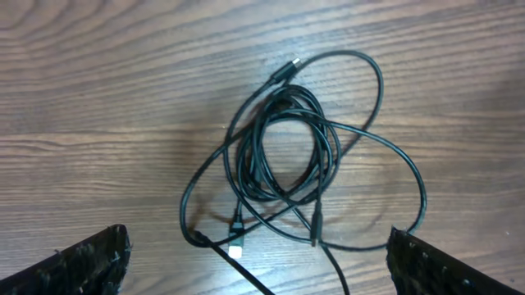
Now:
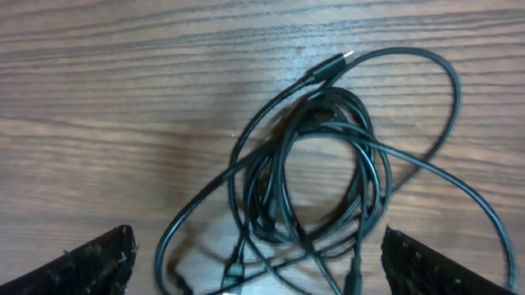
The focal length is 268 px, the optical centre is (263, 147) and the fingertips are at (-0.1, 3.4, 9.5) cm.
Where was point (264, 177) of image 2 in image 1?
[249, 154]
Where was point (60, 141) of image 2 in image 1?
[101, 145]
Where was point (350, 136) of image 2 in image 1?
[307, 118]
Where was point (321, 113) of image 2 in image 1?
[282, 104]
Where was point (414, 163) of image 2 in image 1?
[356, 132]
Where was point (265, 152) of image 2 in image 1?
[247, 137]
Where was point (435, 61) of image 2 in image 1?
[361, 58]
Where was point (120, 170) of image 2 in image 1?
[146, 161]
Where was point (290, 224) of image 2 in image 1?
[272, 185]
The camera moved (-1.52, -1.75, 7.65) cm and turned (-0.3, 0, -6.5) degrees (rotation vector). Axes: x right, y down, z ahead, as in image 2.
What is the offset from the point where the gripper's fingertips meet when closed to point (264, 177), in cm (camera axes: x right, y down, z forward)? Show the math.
Match in image 1: (249, 154)
Lens distortion: small
Without the rotation = (249, 154) rotated by (0.3, 0, 6.5) degrees = (248, 151)
Parallax in y = 151 − 177 = -26 px
Pixels from centre = 151 − 147 = 4 px
Depth = (focal length × move down − pixels from centre × move ahead) ÷ parallax = (268 × (-1.75) − 4 × 7.65) ÷ (-26) = (-469 − 30.6) ÷ (-26) = -499.6 ÷ (-26) = 19.2 cm
Right of the camera = (x − centre x) × depth ÷ focal length = (264 − 263) × 19.2 ÷ 268 = 0.1 cm
Down from the camera = (y − centre y) × depth ÷ focal length = (177 − 147) × 19.2 ÷ 268 = 2.1 cm
Offset = (right, down, depth) − fingertips = (0.1, 2.1, 19.2) − (-0.1, 3.4, 9.5) = (0.2, -1.3, 9.7) cm
Is that point where the fingertips would close? no
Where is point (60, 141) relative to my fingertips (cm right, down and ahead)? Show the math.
Match in image 1: (101, 145)
Lens distortion: small
Without the rotation = (101, 145) rotated by (0.3, 0, 6.5) degrees = (102, 125)
Parallax in x = 102 − 60 = 42 px
Pixels from centre = 102 − 263 = -161 px
Depth = (focal length × move right − pixels from centre × move ahead) ÷ parallax = (268 × (-1.52) − (-161) × 7.65) ÷ 42 = (-407.36 − (-1231.65)) ÷ 42 = 824.29 ÷ 42 = 19.6 cm
Right of the camera ≈ -15.1 cm
Down from the camera ≈ -0.5 cm
Offset = (right, down, depth) − fingertips = (-15.1, -0.5, 19.6) − (-0.1, 3.4, 9.5) = (-15.0, -3.9, 10.1) cm
Is that point where the fingertips would close? no
